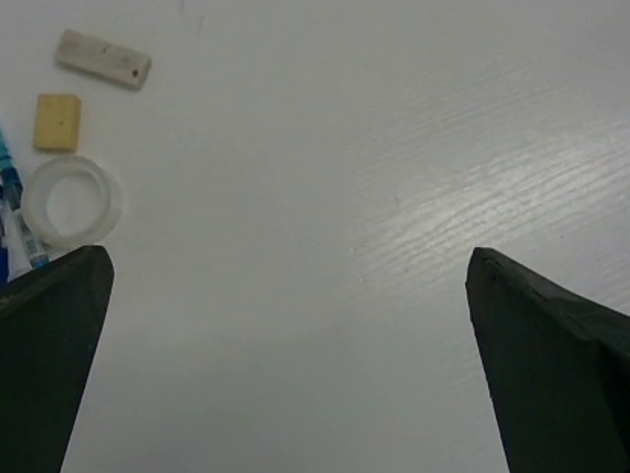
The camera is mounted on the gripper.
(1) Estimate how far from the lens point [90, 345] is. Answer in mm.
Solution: ~141 millimetres.
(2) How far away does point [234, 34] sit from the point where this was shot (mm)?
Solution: ~351 millimetres.
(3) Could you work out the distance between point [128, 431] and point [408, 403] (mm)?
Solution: ~151 millimetres.
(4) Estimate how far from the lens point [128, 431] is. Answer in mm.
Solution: ~327 millimetres.
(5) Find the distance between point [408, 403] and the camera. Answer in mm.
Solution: ~327 millimetres.
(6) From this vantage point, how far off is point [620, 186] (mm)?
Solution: ~339 millimetres.
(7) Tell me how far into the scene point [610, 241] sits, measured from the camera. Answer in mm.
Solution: ~335 millimetres.
